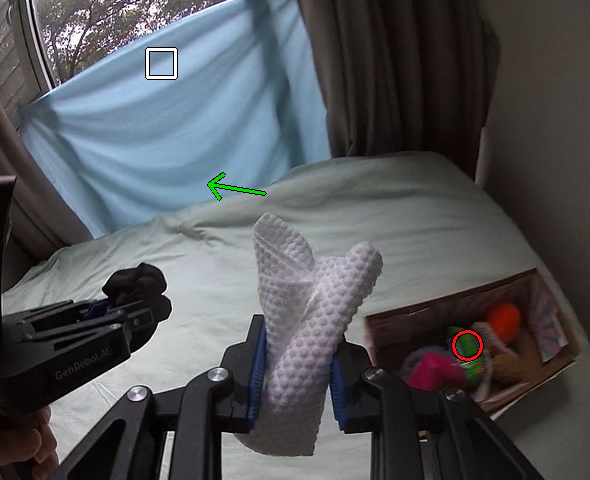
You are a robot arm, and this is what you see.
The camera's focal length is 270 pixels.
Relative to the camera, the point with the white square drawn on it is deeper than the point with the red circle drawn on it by 365 mm.
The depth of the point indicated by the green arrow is 968 mm.
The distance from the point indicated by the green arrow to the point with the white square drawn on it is 497 mm.
